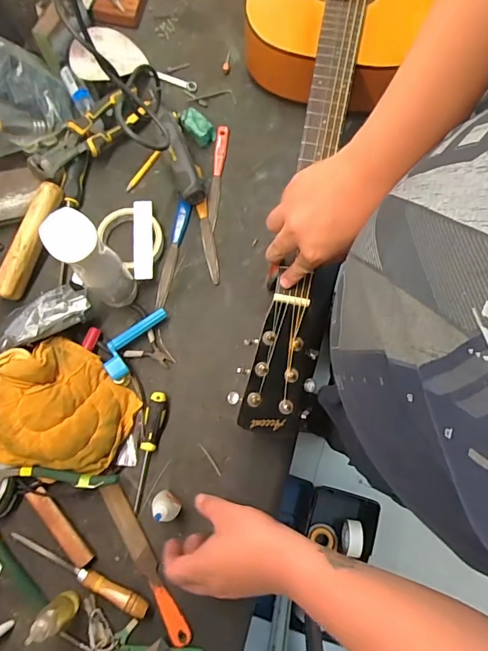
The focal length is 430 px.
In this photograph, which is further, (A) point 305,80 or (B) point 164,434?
(A) point 305,80

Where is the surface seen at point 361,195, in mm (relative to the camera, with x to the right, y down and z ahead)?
(108, -120, 392)

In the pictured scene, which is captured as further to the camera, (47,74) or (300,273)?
(47,74)

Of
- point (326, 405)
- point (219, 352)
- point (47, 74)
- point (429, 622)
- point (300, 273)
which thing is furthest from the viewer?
point (47, 74)

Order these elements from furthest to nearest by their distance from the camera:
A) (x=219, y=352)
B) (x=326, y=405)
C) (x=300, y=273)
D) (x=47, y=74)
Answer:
(x=47, y=74) → (x=219, y=352) → (x=326, y=405) → (x=300, y=273)

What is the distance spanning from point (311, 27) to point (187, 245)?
1.163ft

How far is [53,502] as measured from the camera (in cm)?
53.5

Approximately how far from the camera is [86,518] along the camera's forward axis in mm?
549

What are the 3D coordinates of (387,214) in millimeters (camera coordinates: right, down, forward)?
(108, -83, 319)

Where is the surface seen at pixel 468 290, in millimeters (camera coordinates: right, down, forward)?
(116, -18, 220)

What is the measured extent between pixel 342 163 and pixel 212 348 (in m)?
0.304

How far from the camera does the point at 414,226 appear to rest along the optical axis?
28.0 cm

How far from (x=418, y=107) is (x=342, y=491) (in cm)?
108.4

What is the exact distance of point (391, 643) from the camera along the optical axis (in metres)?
0.326

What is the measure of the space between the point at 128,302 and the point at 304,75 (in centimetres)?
42.0

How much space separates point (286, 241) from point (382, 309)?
176 mm

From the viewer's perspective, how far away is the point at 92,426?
536 millimetres

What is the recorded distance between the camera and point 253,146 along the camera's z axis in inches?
26.47

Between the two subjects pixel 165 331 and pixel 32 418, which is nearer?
pixel 32 418

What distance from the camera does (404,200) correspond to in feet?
1.003

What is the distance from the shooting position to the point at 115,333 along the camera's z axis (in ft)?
1.947

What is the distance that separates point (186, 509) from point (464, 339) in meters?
0.449

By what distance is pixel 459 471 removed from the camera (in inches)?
7.91
